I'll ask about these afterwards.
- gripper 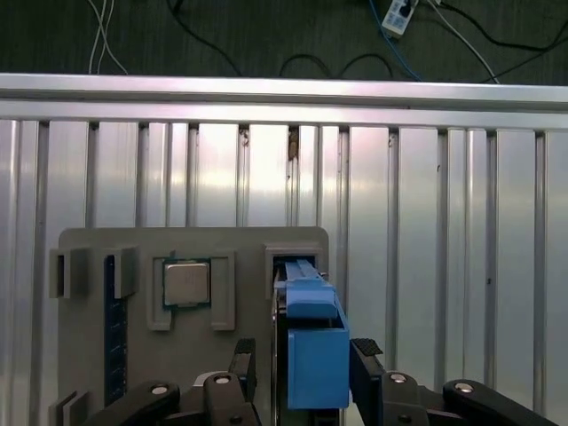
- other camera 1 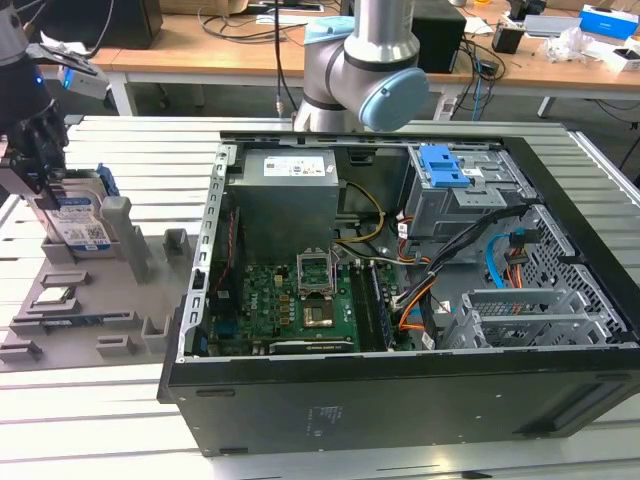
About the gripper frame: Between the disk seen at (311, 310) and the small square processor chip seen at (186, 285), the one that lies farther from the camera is the small square processor chip.
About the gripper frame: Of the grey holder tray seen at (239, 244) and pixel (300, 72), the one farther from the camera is pixel (300, 72).
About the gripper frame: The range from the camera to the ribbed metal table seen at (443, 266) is 11 inches.
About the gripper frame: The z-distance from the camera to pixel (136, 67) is 45 inches.
